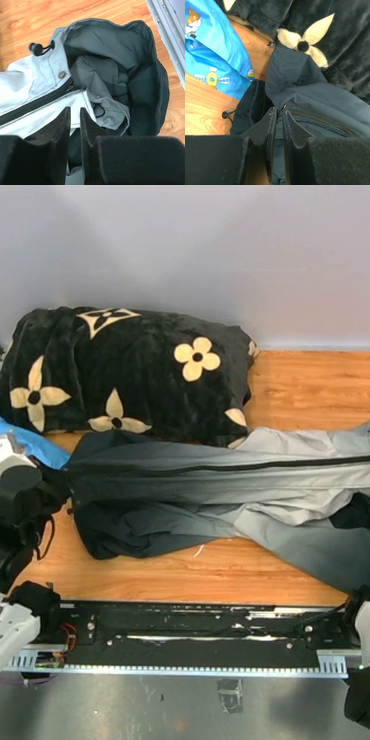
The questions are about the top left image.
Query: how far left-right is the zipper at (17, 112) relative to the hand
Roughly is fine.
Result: Maybe 9 centimetres left.
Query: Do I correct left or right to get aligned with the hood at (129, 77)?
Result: It's right for the hood at (129, 77).
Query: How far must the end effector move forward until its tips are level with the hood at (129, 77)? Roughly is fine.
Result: Around 12 centimetres to go.
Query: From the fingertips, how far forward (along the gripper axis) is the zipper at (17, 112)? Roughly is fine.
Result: 4 centimetres from the fingertips.
